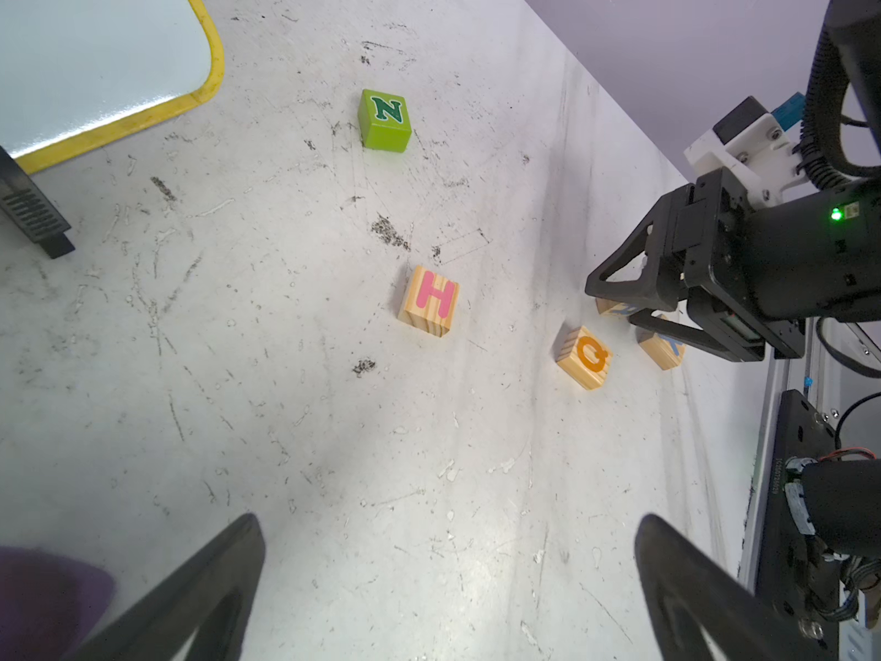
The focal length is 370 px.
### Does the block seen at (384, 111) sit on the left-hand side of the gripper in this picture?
yep

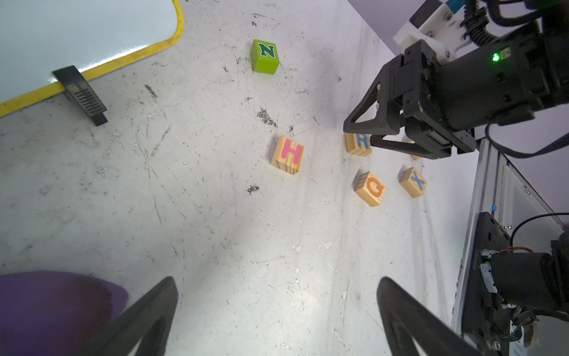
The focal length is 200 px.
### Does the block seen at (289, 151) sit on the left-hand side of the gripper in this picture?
nope

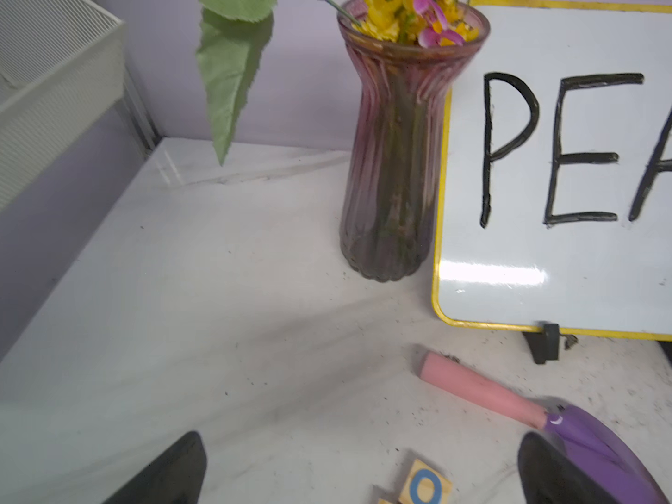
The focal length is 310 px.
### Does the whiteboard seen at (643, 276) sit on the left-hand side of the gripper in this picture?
nope

